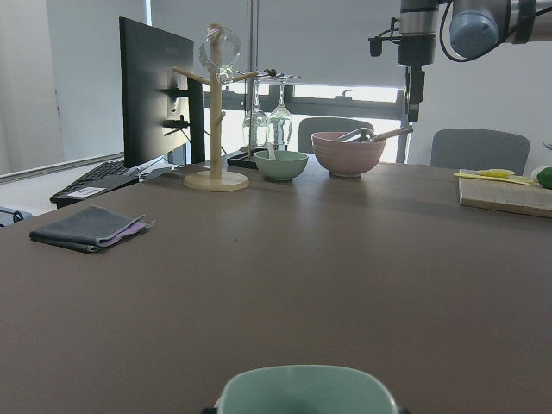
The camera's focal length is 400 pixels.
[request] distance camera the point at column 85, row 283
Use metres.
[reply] ~0.472 metres
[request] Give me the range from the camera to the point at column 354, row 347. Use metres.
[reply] ~0.378 metres
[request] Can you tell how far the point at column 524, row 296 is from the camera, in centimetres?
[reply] ~48.2 centimetres
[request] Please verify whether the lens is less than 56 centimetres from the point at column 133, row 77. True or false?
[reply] False
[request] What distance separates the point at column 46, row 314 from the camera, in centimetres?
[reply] ~40.8 centimetres
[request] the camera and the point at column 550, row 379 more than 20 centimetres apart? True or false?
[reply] True
